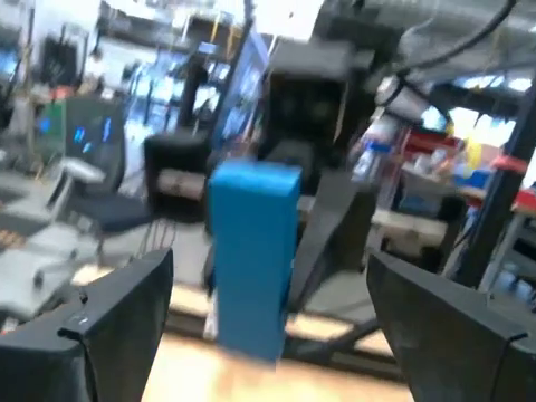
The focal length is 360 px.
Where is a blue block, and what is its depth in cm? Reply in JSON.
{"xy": [254, 188], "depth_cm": 12.3}
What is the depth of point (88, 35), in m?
4.64
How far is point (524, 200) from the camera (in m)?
3.15
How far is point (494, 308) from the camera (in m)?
0.07
